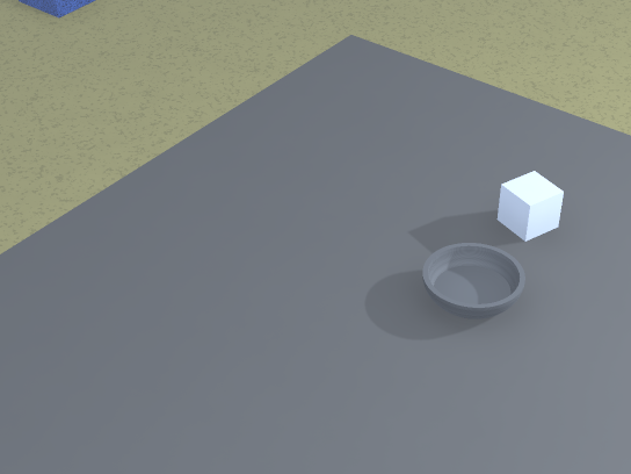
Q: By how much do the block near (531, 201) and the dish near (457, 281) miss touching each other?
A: 0.05 meters
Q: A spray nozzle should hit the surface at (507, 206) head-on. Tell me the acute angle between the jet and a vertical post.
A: 90°
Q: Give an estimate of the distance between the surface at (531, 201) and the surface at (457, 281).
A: 0.10 meters
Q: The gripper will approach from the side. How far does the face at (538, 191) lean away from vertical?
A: 90°
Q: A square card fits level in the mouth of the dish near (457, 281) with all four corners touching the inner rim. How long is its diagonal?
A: 0.07 meters
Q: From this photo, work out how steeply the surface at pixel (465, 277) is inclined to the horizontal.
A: 0°
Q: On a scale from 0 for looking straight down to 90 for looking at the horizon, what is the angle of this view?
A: 53°
